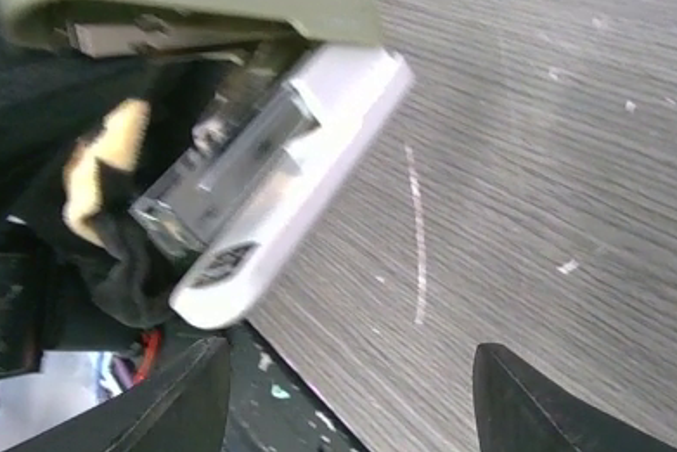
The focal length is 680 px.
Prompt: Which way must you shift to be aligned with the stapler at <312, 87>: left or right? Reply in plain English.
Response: Aligning the TCP with the stapler at <312, 87> requires a shift to the left.

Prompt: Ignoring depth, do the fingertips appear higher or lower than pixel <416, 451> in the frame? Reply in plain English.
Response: In the frame, the fingertips appear higher than pixel <416, 451>.

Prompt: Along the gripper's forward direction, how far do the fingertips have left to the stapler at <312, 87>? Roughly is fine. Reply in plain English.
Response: Along the gripper's pointing direction, the stapler at <312, 87> lies ahead of the fingertips by 7 centimeters.

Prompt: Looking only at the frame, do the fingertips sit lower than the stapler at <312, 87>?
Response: Yes.

